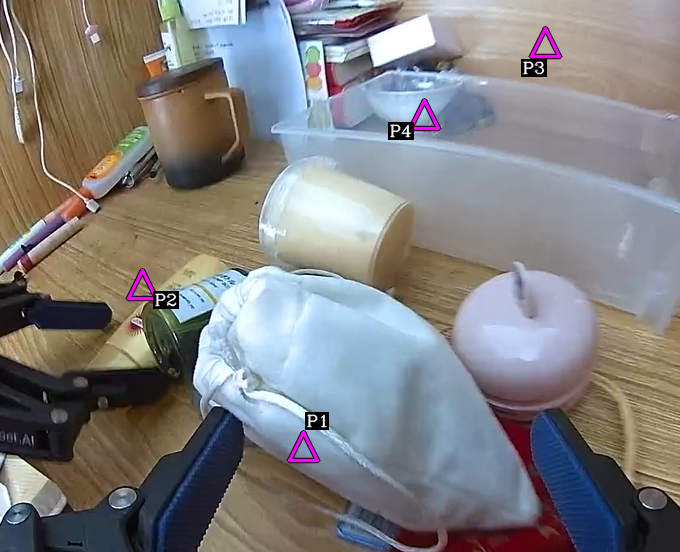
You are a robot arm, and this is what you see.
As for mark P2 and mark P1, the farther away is mark P2.
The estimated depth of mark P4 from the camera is 13.9 in.
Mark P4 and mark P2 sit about 11.0 in from each other.
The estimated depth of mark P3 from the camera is 12.9 in.
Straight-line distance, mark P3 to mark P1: 16.6 in.
